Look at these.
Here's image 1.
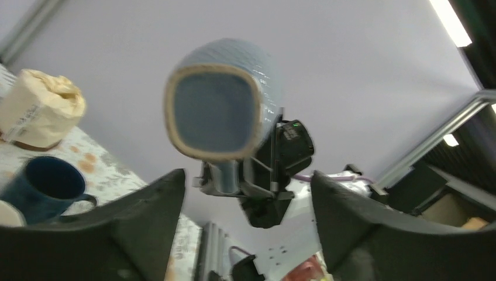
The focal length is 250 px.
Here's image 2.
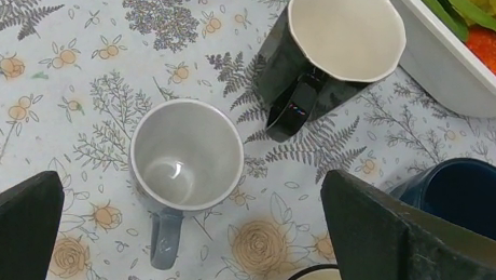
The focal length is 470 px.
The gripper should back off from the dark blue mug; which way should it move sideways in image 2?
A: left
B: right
A
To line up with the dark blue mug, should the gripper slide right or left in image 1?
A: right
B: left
B
